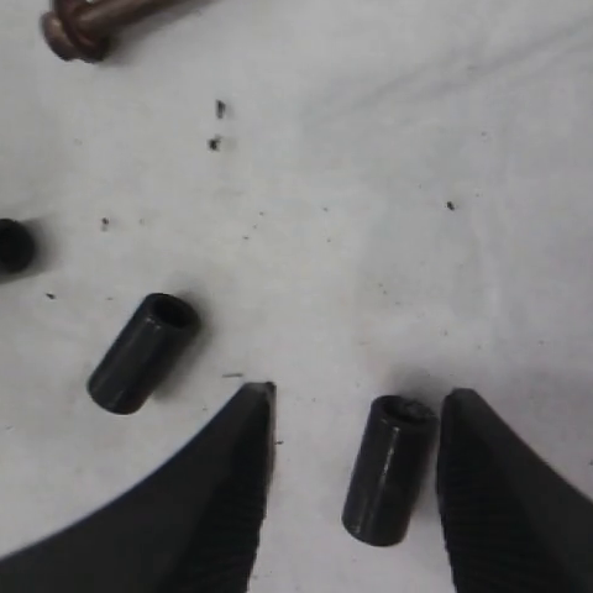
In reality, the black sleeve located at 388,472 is 1.7 centimetres wide.
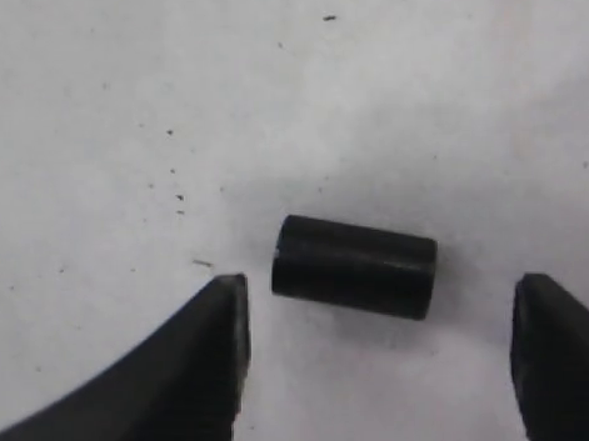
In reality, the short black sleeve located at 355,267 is 1.8 centimetres wide.
